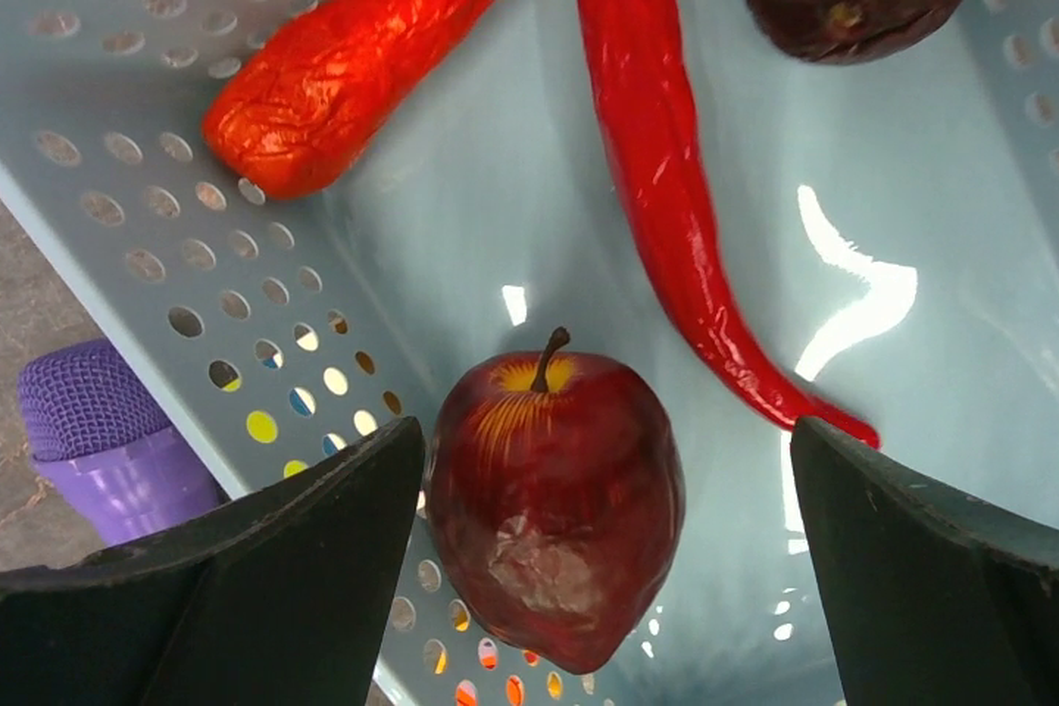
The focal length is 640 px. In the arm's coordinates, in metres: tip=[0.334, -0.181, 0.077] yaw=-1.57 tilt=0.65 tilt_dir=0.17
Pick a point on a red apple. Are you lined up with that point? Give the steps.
Red apple: at (555, 471)
Going straight down, the gripper lands at: (608, 426)
Error right in the picture ≈ -0.011 m
Error up in the picture ≈ -0.008 m
Picture right, in the arm's axes = (cos(yaw), sin(yaw)) = (cos(-1.57), sin(-1.57)) = (0.001, -1.000)
Picture up, in the arm's axes = (-sin(yaw), cos(yaw)) = (1.000, 0.001)
Move = error right * picture right + error up * picture up = -0.011 * (0.001, -1.000) + (-0.008) * (1.000, 0.001) = (-0.008, 0.011) m
Target = tip + move = (0.334, -0.181) + (-0.008, 0.011) = (0.326, -0.170) m
Length of the move = sqrt((-0.008)^2 + 0.011^2) = 0.014 m
Lined up (within 0.02 m)? 0.014 < 0.02, so yes
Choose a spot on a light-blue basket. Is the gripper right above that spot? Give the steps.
Light-blue basket: at (970, 187)
Going straight down, the gripper lands at: (608, 426)
Error right in the picture ≈ 0.097 m
Error up in the picture ≈ 0.057 m
Picture right, in the arm's axes = (cos(yaw), sin(yaw)) = (cos(-1.57), sin(-1.57)) = (0.001, -1.000)
Picture up, in the arm's axes = (-sin(yaw), cos(yaw)) = (1.000, 0.001)
Move = error right * picture right + error up * picture up = 0.097 * (0.001, -1.000) + 0.057 * (1.000, 0.001) = (0.057, -0.097) m
Target = tip + move = (0.334, -0.181) + (0.057, -0.097) = (0.391, -0.278) m
Length of the move = sqrt(0.057^2 + (-0.097)^2) = 0.113 m
Lined up (within 0.02 m)? 0.113 >= 0.02, so no
